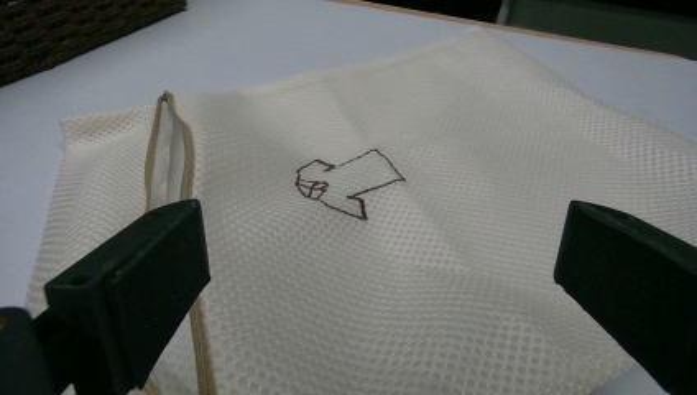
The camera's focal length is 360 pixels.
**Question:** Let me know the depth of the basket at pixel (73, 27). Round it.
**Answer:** around 34 centimetres

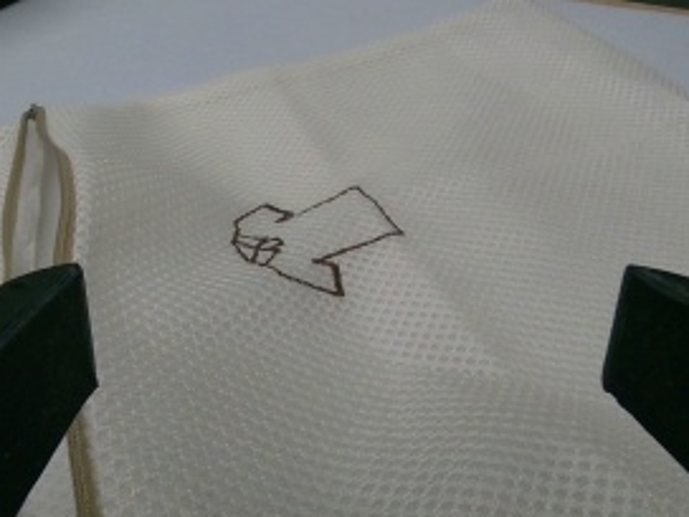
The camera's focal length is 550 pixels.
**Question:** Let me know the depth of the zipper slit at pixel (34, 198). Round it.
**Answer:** around 22 centimetres

